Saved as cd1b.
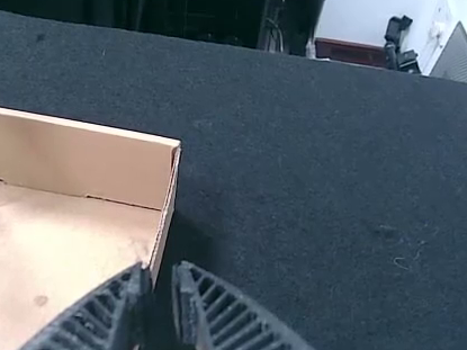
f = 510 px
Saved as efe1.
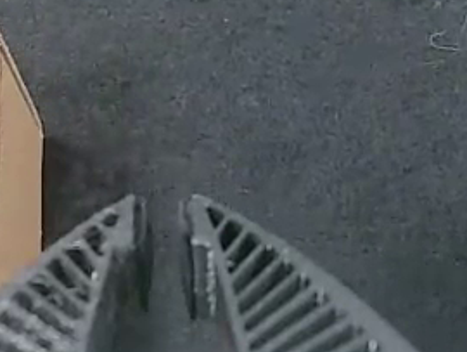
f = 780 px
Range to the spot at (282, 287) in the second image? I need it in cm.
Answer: 10.8 centimetres
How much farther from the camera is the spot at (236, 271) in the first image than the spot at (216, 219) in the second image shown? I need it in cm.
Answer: 14.0 centimetres
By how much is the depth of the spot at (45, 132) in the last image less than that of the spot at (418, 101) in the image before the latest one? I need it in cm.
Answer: 13.4 centimetres
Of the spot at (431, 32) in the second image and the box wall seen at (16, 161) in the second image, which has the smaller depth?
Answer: The box wall seen at (16, 161) in the second image
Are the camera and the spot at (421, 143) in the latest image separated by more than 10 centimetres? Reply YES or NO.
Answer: YES
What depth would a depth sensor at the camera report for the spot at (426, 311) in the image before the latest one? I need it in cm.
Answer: 26.4 centimetres
